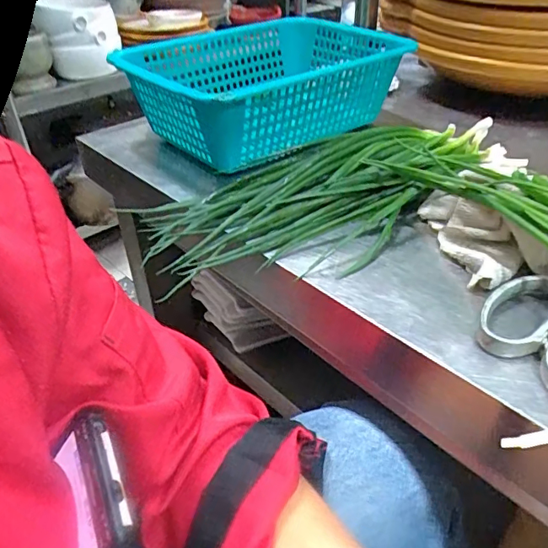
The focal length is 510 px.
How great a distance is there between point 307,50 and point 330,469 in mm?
485

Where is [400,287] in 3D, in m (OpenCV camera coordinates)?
(0.092, 0.010, 0.370)

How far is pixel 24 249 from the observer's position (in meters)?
0.23

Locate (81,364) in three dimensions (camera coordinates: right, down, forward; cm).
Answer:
(-10.0, 4.7, 26.4)

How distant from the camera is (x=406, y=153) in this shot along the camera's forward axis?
46.9 centimetres

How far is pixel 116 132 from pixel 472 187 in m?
0.41

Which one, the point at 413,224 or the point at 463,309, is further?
the point at 413,224

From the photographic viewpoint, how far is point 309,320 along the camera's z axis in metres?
0.39

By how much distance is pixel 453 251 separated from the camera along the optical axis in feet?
1.29

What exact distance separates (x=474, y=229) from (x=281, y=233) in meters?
0.16

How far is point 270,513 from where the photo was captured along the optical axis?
29.9 cm

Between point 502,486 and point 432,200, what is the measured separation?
0.22 m

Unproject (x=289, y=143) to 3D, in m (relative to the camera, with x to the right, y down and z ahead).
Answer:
(0.016, -0.130, 0.505)

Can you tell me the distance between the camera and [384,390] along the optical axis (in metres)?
0.35

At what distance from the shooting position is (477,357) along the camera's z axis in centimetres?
30.9

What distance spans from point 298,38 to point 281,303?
385mm

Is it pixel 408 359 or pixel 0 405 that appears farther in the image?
pixel 408 359

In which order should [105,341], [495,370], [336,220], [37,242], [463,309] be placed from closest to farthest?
[37,242] < [105,341] < [495,370] < [463,309] < [336,220]

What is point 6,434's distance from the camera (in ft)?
0.71

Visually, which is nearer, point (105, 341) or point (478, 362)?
point (105, 341)

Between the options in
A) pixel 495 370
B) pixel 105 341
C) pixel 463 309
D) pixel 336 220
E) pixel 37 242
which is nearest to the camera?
pixel 37 242

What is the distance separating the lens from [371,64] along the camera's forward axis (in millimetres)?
540

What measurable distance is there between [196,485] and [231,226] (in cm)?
20.2
